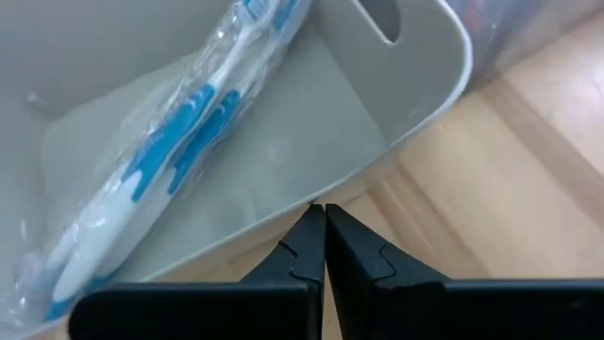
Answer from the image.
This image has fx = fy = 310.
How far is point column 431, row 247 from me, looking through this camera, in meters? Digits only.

0.142

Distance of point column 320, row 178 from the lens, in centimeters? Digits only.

15.5

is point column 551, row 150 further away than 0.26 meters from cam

No.

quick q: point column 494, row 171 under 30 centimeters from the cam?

Yes.

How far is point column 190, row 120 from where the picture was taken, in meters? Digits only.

0.141

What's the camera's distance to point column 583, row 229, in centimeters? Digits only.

13.7

